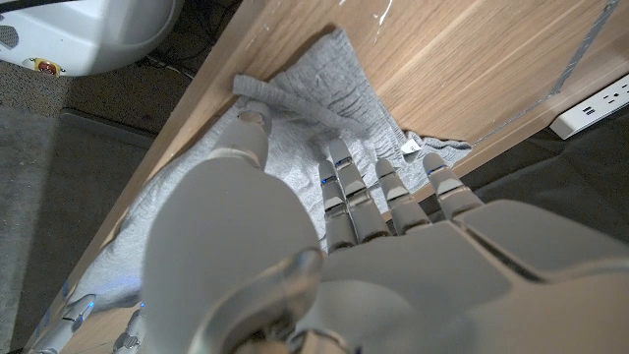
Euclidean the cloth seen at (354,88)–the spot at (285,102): 5 cm
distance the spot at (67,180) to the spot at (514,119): 166 cm
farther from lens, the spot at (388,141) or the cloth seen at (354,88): the spot at (388,141)
